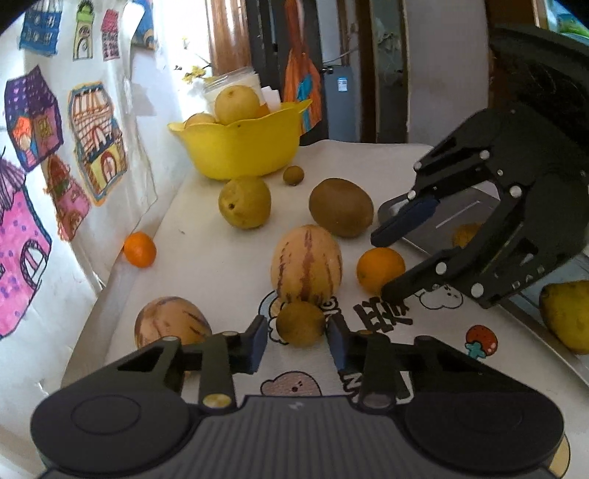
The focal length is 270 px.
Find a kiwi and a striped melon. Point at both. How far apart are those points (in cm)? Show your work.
Kiwi: pixel (340, 206), depth: about 23.0 cm
Striped melon: pixel (305, 272), depth: about 16.2 cm
Offset in the image plane: about 6.1 cm
Depth offset = 23.0 - 16.2 = 6.8 cm
Distance = sqrt(offset in the image plane^2 + depth offset^2) = sqrt(6.1^2 + 6.8^2) = 9.1 cm
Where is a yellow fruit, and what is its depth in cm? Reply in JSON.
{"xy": [238, 102], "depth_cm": 27.1}
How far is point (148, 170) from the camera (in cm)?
28.0
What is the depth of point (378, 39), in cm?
162.7
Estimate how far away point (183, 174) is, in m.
0.405
